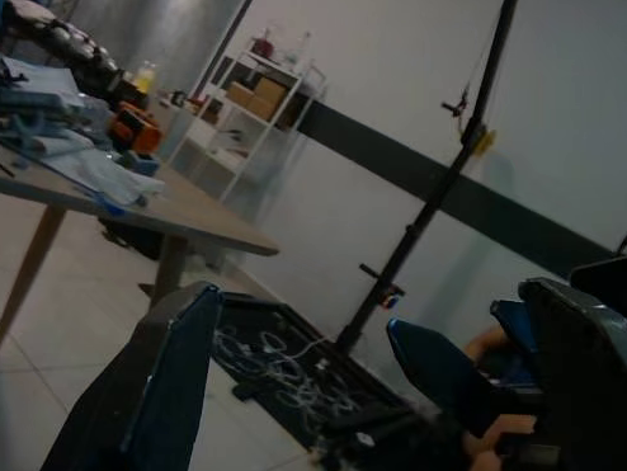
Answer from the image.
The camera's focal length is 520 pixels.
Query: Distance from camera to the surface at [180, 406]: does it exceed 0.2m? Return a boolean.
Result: false
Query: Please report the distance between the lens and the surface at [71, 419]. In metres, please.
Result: ~0.072m
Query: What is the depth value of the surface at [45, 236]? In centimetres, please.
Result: ~126.1cm
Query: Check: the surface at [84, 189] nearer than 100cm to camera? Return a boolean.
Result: true
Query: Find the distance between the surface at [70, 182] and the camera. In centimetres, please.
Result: ~69.0cm
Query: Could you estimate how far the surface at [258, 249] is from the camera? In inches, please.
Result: ~38.1in
